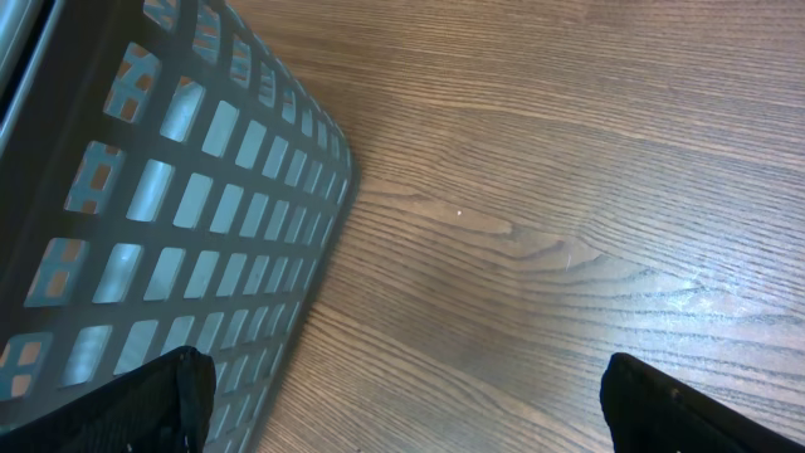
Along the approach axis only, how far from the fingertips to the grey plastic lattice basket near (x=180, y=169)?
Approximately 9.9 centimeters.
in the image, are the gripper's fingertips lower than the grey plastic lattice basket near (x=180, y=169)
Yes.
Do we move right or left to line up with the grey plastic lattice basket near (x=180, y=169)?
Left.
